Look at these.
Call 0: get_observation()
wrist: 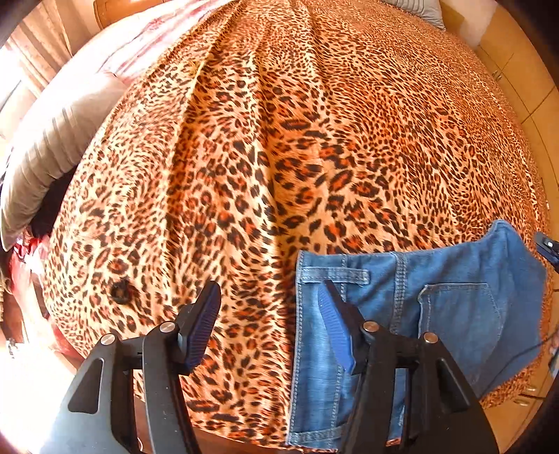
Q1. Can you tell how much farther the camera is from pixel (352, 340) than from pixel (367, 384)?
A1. 2.3 centimetres

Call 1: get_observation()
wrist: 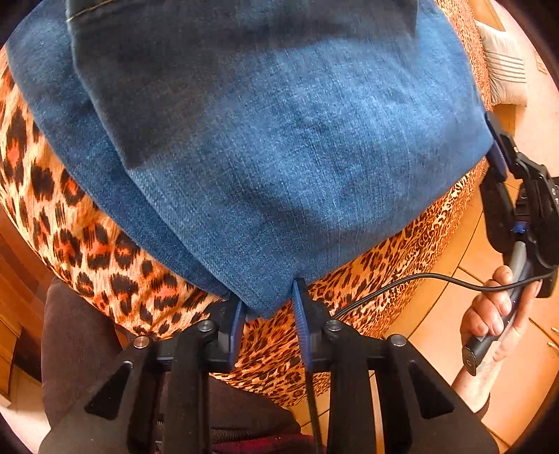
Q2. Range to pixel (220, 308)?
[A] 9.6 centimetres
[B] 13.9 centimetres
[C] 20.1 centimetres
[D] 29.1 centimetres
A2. [A]

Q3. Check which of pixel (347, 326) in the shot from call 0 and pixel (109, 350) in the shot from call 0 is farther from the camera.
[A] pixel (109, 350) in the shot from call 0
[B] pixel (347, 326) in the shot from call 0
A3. [B]

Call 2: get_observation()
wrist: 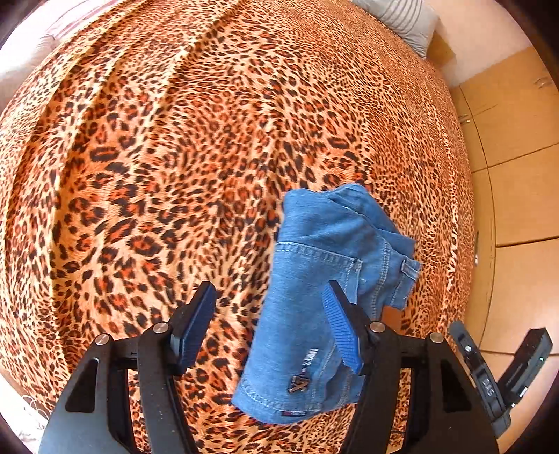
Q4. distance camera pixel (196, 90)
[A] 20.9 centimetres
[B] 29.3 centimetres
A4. [A]

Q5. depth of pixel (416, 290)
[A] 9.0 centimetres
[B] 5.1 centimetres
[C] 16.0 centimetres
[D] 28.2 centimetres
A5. [D]

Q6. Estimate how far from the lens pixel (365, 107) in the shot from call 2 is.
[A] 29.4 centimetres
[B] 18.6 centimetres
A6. [A]

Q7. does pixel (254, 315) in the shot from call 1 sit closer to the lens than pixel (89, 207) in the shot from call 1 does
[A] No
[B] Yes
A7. [A]

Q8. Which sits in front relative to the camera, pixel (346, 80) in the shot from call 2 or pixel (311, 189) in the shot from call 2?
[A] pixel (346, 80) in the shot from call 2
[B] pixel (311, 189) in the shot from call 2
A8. [B]

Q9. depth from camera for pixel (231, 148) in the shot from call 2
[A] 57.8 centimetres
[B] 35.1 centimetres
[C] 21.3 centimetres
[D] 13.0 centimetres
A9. [C]

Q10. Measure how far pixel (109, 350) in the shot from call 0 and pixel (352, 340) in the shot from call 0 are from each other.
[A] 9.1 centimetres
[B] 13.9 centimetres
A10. [A]

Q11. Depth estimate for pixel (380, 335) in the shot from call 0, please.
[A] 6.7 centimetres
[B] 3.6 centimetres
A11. [A]

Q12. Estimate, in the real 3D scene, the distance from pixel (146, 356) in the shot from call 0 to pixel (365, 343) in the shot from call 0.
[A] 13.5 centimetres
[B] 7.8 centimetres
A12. [B]

